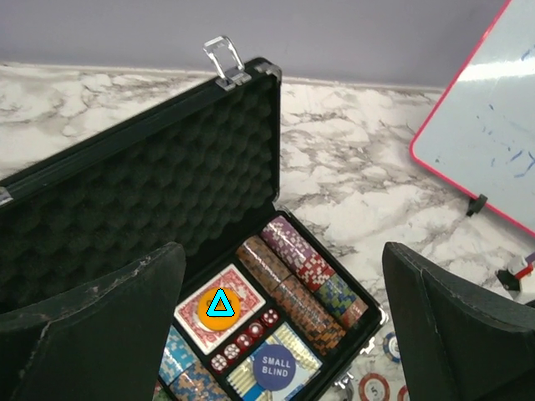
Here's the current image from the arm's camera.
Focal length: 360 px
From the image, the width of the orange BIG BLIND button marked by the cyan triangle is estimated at 4.8 centimeters.
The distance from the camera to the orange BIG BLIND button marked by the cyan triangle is 42.1 centimeters.
